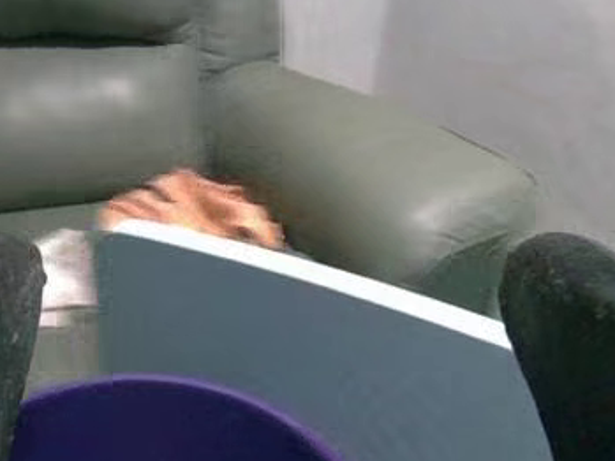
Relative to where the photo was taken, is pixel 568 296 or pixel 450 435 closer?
pixel 568 296

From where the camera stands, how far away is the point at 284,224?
917 millimetres

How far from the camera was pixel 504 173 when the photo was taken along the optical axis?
867mm

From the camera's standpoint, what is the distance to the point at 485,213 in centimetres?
83.4

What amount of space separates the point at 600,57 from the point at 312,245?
0.522 meters

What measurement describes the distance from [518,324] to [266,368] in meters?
0.428

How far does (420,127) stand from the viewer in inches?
36.85

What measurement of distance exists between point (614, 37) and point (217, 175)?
58.8 cm

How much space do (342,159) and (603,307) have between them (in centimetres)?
81.8

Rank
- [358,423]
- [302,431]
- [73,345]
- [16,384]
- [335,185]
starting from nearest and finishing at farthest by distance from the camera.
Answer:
[16,384], [302,431], [358,423], [73,345], [335,185]

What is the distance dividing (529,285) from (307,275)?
396 millimetres

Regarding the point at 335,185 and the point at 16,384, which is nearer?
the point at 16,384

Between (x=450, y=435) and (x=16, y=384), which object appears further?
(x=450, y=435)

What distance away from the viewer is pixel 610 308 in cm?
7.9

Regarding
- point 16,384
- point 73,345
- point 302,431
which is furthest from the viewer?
point 73,345

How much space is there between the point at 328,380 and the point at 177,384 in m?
0.111

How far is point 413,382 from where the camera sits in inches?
18.89

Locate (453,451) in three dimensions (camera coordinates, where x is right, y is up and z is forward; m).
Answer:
(0.094, -0.145, 0.484)

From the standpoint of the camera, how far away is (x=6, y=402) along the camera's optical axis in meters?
0.082

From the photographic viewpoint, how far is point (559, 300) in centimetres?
8.8

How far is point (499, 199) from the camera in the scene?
0.844 m

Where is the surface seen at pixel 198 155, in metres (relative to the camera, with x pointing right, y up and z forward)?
(-0.166, 0.112, 1.067)

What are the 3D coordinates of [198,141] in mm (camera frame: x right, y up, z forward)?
(-166, 134, 1069)
